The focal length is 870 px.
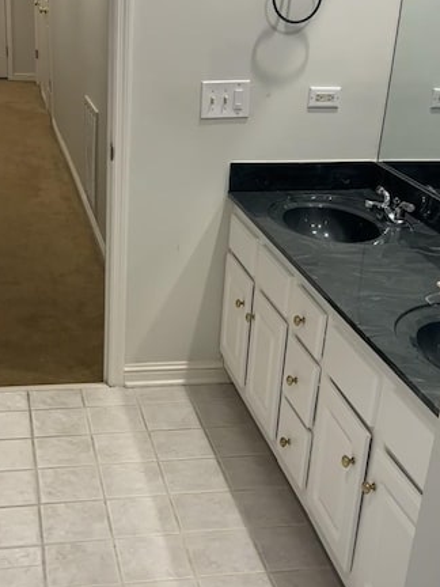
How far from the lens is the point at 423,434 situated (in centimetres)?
177

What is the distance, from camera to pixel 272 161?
3.20m

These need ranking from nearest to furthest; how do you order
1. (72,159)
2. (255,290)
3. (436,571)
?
(436,571), (255,290), (72,159)

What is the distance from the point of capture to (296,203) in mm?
3116

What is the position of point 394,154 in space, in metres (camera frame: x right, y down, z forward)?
(0.61, -0.48, 3.18)

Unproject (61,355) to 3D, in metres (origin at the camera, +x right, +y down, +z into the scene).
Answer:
(-0.67, 0.26, 3.63)

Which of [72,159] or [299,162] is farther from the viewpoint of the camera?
[72,159]

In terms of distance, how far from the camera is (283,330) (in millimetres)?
2665

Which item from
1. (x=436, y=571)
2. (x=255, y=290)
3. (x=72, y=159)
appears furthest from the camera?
(x=72, y=159)

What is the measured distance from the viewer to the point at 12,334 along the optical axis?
380cm

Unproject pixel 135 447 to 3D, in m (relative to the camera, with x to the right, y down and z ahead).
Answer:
(-0.29, 0.53, 2.95)

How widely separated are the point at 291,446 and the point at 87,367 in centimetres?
122

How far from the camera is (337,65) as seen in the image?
3.13 meters

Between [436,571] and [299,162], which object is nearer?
[436,571]

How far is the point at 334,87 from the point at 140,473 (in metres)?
1.50

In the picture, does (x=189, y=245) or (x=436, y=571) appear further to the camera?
(x=189, y=245)

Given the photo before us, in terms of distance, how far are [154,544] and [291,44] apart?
1.73 m

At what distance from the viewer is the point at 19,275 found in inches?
178

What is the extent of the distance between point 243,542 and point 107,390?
104 cm

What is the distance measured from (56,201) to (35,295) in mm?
1697

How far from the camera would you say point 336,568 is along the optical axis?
91.0 inches

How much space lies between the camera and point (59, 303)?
4.20 meters

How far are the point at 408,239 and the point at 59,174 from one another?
4216mm
